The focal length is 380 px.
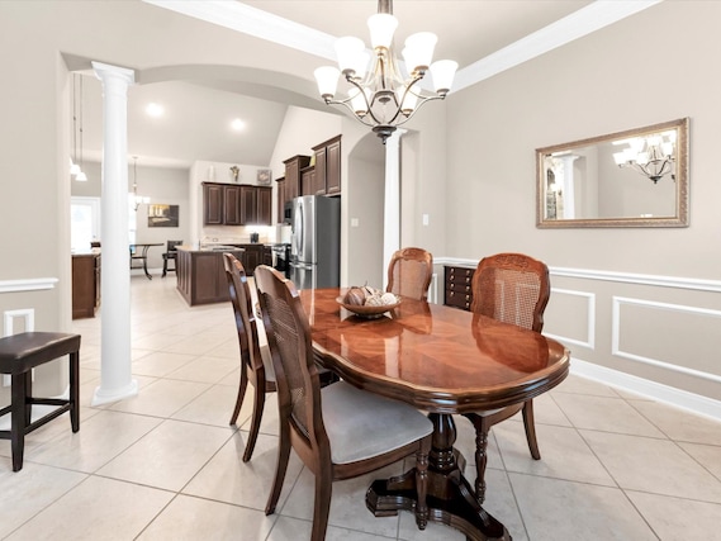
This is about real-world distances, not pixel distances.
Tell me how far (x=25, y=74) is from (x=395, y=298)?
2.46m

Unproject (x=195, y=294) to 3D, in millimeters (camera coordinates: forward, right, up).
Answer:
(5804, -2570, -375)

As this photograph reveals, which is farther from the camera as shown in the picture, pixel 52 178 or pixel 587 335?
pixel 587 335

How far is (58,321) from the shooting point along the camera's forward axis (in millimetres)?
2285

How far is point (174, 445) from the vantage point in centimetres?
195

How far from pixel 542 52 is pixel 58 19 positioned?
352cm

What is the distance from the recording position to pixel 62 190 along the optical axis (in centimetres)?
229

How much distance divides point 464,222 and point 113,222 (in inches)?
124

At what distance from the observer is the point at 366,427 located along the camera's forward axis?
1266mm

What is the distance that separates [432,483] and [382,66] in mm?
2067

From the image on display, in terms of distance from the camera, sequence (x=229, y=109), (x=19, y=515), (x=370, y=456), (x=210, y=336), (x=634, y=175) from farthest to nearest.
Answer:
(x=229, y=109), (x=210, y=336), (x=634, y=175), (x=19, y=515), (x=370, y=456)

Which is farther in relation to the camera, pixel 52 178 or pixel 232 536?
pixel 52 178

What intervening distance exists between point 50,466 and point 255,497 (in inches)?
40.7

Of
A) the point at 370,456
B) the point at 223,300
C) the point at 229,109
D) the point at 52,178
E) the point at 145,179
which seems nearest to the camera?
the point at 370,456

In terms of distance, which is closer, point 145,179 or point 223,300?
point 223,300

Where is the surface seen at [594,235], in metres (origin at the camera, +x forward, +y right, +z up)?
(2.97, 1.83, 0.28)

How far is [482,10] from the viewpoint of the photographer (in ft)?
9.42

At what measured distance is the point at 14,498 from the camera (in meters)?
1.53

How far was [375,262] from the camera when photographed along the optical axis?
5637 millimetres

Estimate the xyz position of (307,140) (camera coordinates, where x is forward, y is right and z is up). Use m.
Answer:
(7.36, -1.05, 2.57)

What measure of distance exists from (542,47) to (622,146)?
1143 mm

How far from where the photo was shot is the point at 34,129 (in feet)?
7.06

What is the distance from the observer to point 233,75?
117 inches
